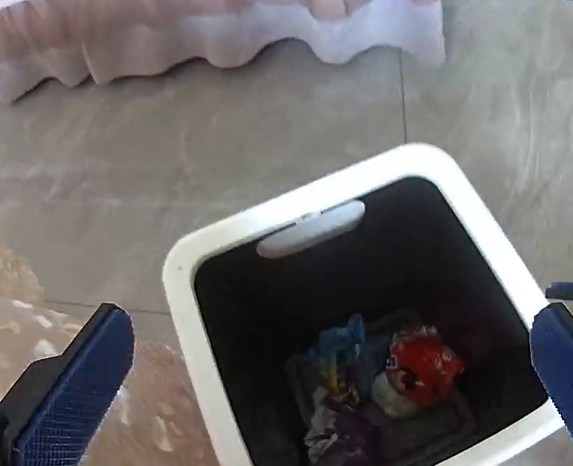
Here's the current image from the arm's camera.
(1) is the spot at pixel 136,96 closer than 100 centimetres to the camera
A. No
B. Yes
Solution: B
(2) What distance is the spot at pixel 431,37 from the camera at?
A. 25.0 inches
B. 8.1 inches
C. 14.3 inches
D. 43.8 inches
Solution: A
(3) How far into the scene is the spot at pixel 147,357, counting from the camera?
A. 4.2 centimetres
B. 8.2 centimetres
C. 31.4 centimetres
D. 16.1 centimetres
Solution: C
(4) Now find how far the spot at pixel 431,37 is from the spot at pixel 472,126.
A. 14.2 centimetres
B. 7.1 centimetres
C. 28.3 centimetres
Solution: A
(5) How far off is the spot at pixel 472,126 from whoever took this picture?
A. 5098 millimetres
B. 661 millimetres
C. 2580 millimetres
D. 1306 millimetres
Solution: B
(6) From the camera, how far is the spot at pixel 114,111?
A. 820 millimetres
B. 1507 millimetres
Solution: A
